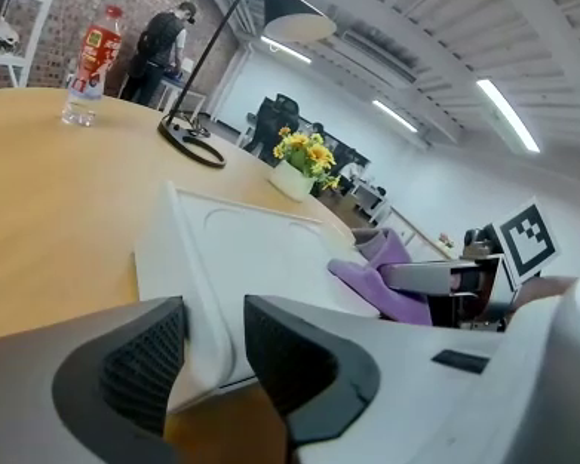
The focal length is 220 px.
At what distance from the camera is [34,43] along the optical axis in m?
0.432

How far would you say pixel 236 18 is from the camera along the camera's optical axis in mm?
3266

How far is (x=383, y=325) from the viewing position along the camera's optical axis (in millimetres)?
89

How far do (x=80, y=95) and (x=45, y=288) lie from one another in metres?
0.337

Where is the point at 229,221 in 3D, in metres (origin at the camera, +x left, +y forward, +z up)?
(0.049, 0.179, 0.008)

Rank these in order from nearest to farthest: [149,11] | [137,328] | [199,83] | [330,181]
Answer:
[137,328]
[330,181]
[149,11]
[199,83]

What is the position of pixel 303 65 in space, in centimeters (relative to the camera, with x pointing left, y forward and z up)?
(-52.9, 438.7, 373.8)

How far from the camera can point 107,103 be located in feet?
1.259

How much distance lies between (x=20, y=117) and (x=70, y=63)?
7.803 feet

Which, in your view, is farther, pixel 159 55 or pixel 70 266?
pixel 159 55

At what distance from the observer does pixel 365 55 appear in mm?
3033

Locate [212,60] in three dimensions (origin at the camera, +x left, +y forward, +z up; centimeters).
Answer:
(144.3, 363.6, 361.9)

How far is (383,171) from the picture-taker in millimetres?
5365

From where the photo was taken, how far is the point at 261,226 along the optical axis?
210 mm

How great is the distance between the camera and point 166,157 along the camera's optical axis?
0.371 meters

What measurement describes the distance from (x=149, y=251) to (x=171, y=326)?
84mm

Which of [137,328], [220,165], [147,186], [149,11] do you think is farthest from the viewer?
[149,11]

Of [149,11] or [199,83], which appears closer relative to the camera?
[149,11]

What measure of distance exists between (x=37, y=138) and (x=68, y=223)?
18.1cm

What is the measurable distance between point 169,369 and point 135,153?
365 millimetres

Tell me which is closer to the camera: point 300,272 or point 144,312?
point 144,312

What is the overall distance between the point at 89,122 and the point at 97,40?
0.154 meters

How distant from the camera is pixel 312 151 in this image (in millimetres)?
584
